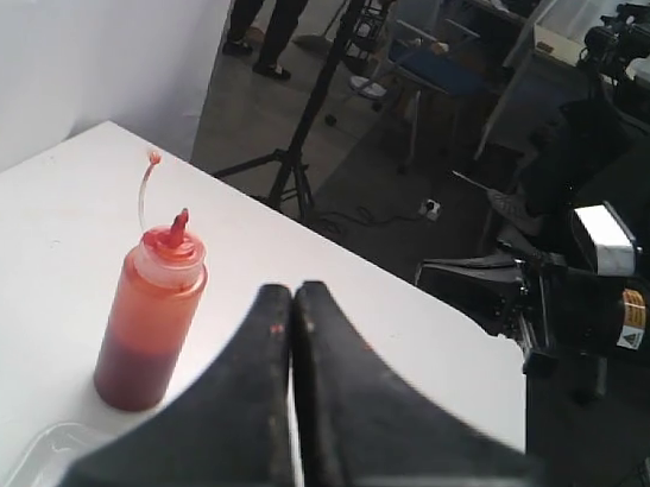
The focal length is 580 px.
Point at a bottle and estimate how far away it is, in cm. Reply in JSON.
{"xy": [149, 314], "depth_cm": 46.8}
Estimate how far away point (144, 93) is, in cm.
94.5
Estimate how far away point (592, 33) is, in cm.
247.0
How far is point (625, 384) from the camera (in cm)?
230.9
